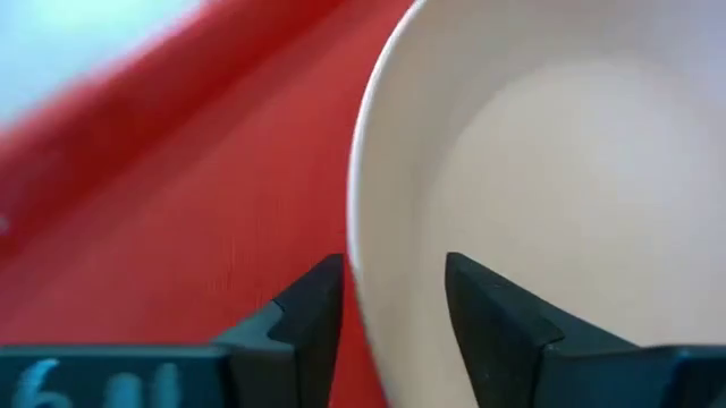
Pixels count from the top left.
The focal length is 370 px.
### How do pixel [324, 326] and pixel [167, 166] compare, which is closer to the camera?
Pixel [324, 326]

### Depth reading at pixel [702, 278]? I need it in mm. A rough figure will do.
154 millimeters

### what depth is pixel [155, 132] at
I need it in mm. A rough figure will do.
123 millimeters

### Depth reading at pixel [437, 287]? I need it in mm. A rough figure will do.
126 millimeters

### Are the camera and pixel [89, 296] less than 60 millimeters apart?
Nope

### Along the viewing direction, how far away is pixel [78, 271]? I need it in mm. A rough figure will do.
111 millimeters

